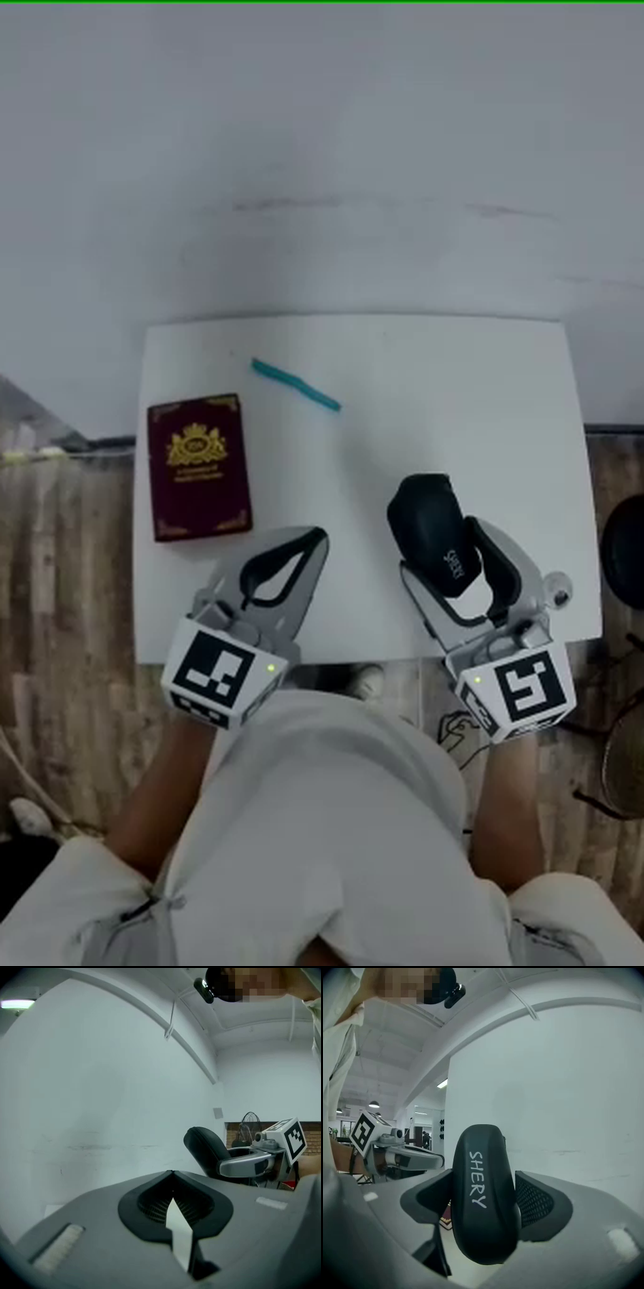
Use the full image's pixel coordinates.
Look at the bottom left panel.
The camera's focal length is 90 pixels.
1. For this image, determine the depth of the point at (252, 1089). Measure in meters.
About 1.056 metres
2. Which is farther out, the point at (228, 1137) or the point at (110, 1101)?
The point at (228, 1137)
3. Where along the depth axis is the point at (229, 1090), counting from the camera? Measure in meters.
About 1.344 metres
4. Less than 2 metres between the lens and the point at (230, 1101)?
Yes
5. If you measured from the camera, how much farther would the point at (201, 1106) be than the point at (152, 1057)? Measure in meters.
About 0.520 metres
